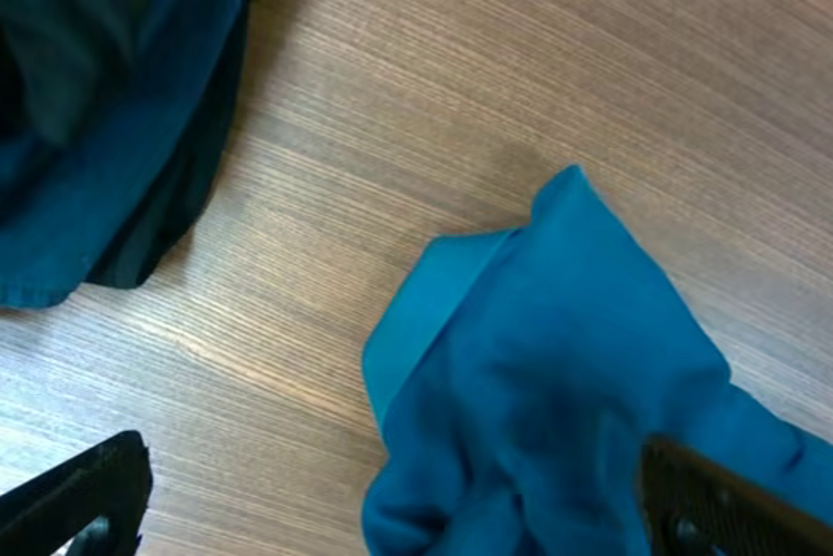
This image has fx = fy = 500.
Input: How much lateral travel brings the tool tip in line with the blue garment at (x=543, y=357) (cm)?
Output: right: 8.9
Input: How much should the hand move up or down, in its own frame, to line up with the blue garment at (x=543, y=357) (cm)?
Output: down: 10.3
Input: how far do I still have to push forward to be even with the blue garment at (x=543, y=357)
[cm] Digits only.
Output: 18.0
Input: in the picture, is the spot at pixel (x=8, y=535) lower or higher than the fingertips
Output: lower
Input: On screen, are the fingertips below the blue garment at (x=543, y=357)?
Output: yes
